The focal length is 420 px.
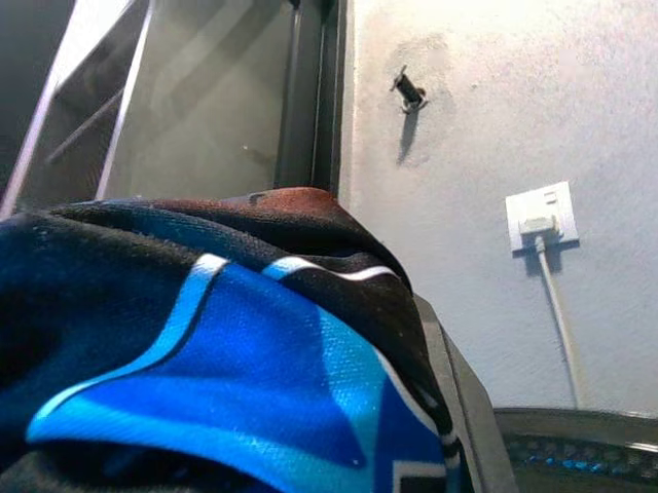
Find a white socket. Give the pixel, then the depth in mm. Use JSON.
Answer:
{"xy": [541, 217], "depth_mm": 509}

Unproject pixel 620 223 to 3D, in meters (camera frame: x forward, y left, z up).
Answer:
(0.453, -0.318, 0.020)

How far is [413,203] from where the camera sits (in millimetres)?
639

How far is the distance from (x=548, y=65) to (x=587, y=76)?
0.190ft

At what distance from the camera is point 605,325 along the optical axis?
0.429 metres

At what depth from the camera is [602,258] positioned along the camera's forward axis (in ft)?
1.484

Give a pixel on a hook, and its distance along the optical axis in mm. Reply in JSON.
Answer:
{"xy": [410, 90], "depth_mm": 684}

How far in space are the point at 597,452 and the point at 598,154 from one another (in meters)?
0.336

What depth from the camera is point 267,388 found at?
0.065 meters

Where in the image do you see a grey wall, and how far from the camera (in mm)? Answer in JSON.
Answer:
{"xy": [492, 133], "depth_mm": 587}

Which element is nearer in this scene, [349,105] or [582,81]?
[582,81]

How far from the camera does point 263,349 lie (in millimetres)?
66

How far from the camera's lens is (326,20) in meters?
0.889

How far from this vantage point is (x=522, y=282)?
1.635 ft

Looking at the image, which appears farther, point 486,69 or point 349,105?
point 349,105

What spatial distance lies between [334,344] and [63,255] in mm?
46

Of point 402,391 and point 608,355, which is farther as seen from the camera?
point 608,355

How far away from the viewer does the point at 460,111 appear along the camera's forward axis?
2.083ft

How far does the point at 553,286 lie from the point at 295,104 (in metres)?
0.563

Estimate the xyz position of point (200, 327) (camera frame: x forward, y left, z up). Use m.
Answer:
(0.065, 0.020, -0.013)
